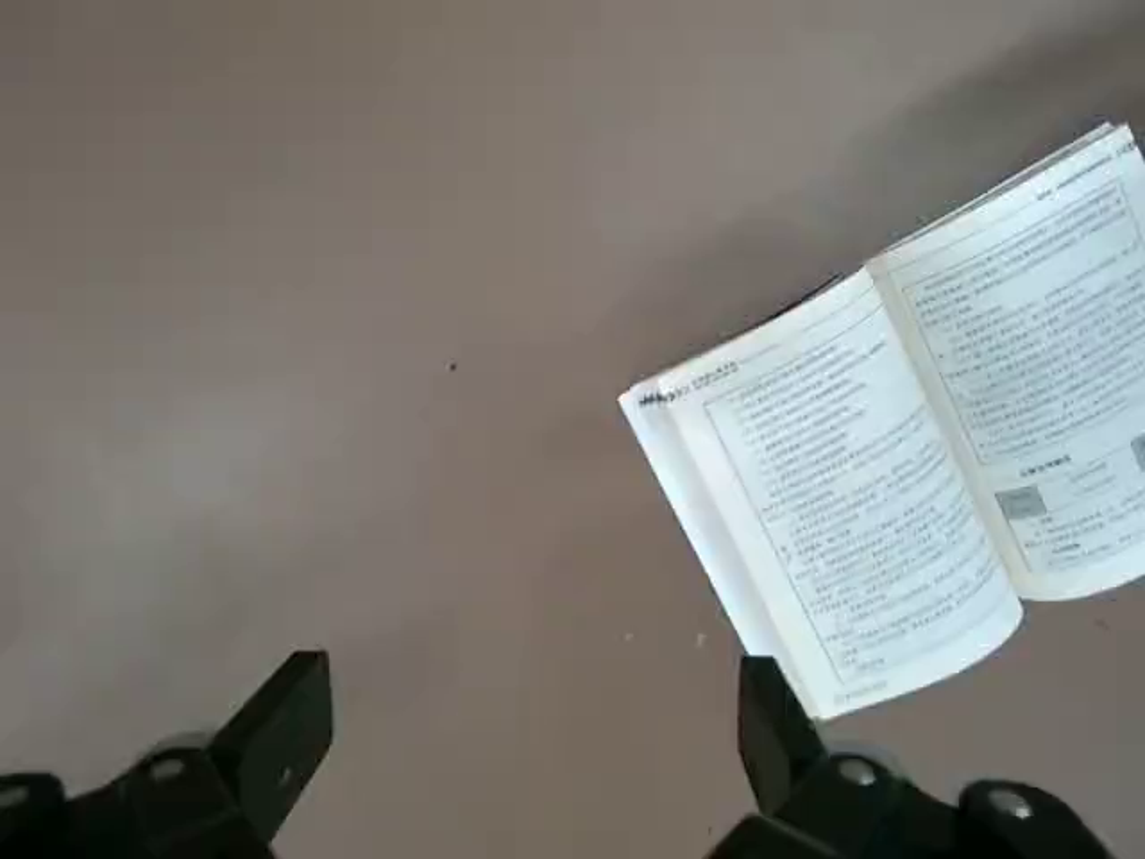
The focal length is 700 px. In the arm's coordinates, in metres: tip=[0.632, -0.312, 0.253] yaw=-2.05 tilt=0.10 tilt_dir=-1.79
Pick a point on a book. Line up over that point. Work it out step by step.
Book: pixel (897, 464)
Where the gripper would land: (524, 482)
Error right in the image ≈ 0.209 m
Error up in the image ≈ 0.012 m
Image right, in the arm's axes = (cos(yaw), sin(yaw)) = (cos(-2.05), sin(-2.05)) = (-0.461, -0.887)
Image up, in the arm's axes = (-sin(yaw), cos(yaw)) = (0.887, -0.461)
Move = error right × image right + error up × image up = 0.209 × (-0.461, -0.887) + 0.012 × (0.887, -0.461) = (-0.086, -0.191) m
New position = tip + move = (0.632, -0.312) + (-0.086, -0.191) = (0.546, -0.503) m
Distance to move = √((-0.086)² + (-0.191)²) = 0.209 m
Lined up already (within 0.02 m)? 0.209 ≥ 0.02, so no
